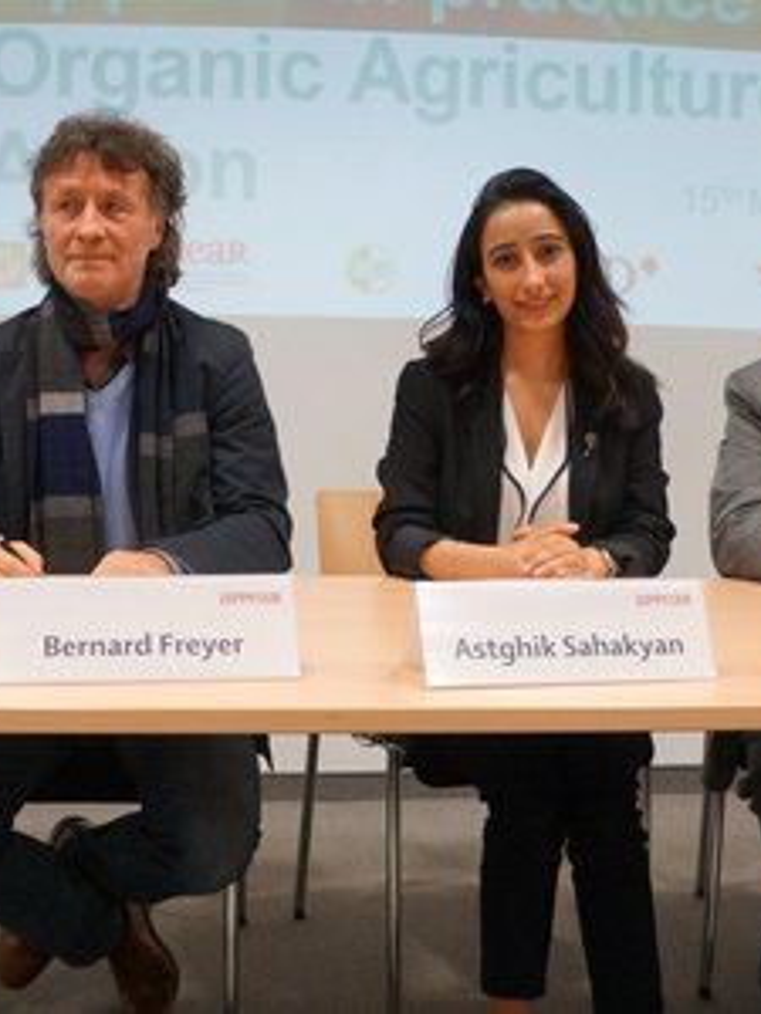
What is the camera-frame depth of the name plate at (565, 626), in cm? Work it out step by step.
Edges: (417, 636), (710, 630)
Real size parallel to the image plane ~ 29.4 cm
Size in the image = sqrt((710 - 417)**2 + (636 - 630)**2) = 293 px
Focal length ~ 1230 px
Depth = focal length * real size / size in the image = 1230 * 29.4 / 293 = 123.4 cm
